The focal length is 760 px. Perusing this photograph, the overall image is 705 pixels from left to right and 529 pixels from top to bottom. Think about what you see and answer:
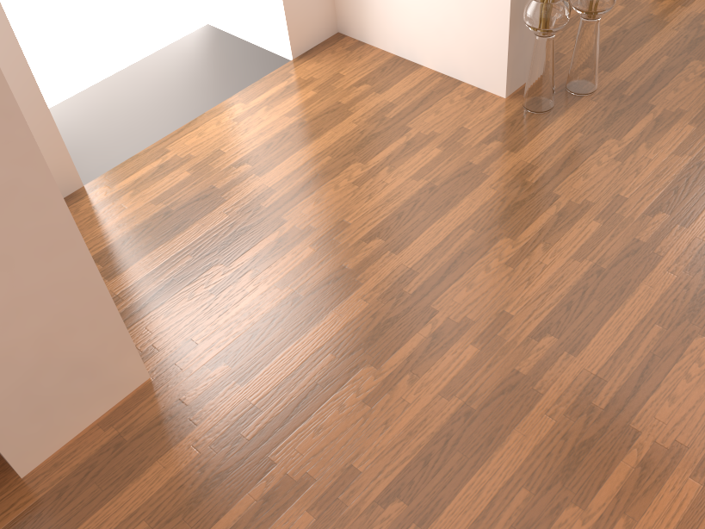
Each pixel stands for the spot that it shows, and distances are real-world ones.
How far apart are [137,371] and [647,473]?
1.67 m

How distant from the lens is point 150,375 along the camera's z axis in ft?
8.77

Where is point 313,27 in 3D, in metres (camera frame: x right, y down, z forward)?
(-0.20, -1.26, 4.09)

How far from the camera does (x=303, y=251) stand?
120 inches

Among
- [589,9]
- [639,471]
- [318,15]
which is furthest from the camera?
[318,15]

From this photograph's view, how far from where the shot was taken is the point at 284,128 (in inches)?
143

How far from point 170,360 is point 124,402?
211mm

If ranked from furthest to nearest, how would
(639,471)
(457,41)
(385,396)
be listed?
(457,41), (385,396), (639,471)

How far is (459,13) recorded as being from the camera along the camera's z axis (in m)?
3.54

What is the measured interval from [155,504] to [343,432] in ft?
1.98

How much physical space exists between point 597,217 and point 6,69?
7.77 ft

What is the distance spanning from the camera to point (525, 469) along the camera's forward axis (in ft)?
7.46

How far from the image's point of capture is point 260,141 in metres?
3.58

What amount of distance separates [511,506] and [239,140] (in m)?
2.15

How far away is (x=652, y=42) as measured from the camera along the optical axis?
387 cm

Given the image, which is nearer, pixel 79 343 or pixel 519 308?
pixel 79 343

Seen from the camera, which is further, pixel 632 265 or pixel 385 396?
pixel 632 265

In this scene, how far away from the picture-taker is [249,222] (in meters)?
3.19

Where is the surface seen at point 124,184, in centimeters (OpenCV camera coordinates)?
(-102, -36, 345)

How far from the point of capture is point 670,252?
2836 millimetres

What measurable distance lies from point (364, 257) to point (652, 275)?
1076 mm

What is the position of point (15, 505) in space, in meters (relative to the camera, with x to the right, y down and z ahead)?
(-1.03, 0.74, 2.37)

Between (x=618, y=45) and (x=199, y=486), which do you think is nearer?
(x=199, y=486)
